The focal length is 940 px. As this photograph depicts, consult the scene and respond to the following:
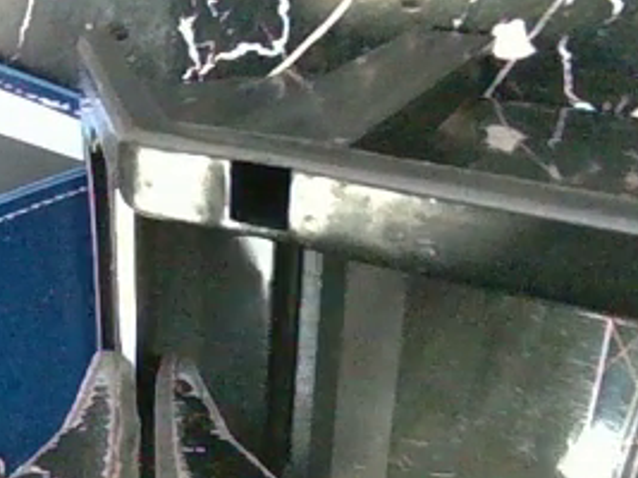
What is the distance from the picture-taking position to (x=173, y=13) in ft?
0.595

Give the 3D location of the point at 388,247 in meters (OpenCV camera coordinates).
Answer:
(0.006, 0.001, 0.092)

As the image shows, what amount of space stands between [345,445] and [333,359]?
1.9 centimetres

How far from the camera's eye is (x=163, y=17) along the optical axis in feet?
0.598

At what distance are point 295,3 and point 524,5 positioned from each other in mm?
40

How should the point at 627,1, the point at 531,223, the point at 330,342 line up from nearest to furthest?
the point at 531,223 < the point at 627,1 < the point at 330,342

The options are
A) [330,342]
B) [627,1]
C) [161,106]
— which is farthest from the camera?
[330,342]

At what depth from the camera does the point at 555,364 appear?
6.20 inches

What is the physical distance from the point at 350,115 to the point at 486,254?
0.030 m

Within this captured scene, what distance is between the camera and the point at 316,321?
0.172 metres

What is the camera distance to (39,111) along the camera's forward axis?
19.9 cm

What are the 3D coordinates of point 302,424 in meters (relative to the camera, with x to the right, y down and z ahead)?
(-0.003, 0.035, 0.177)

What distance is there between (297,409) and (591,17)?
8.3 centimetres

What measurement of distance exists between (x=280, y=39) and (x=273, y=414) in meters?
0.069

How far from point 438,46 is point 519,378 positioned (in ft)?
0.183

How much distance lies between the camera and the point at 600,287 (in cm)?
8.6

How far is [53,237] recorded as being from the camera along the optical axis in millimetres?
160

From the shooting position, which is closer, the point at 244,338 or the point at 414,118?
the point at 414,118

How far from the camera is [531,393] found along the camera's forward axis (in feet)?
0.528

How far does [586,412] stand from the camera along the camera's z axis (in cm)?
15.7

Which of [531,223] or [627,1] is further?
[627,1]

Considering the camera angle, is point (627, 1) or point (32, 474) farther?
point (627, 1)

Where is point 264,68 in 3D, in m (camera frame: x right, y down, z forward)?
(-0.011, -0.032, 0.178)
